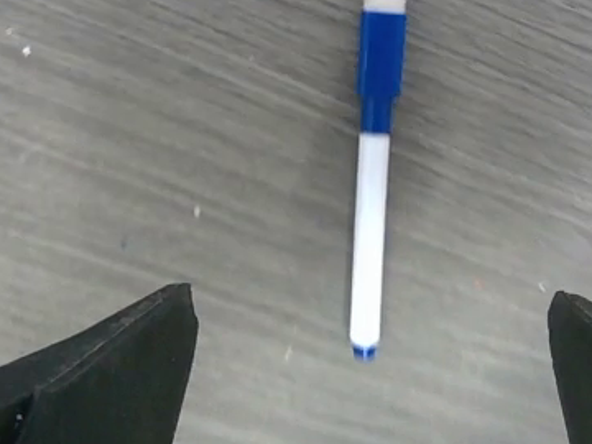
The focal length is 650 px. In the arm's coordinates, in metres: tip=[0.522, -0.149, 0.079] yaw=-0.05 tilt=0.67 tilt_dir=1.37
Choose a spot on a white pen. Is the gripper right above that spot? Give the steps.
White pen: at (382, 45)
Spot straight below the gripper: (353, 248)
Error right in the picture ~ 0.008 m
Error up in the picture ~ 0.060 m
Picture right, in the arm's axes = (cos(yaw), sin(yaw)) = (cos(-0.05), sin(-0.05)) = (0.999, -0.050)
Picture up, in the arm's axes = (-sin(yaw), cos(yaw)) = (0.050, 0.999)
Move = error right * picture right + error up * picture up = 0.008 * (0.999, -0.050) + 0.060 * (0.050, 0.999) = (0.011, 0.060) m
New position = tip + move = (0.522, -0.149) + (0.011, 0.060) = (0.533, -0.089) m
Length of the move = sqrt(0.011**2 + 0.060**2) = 0.061 m
Lined up (within 0.02 m)? 0.061 >= 0.02, so no
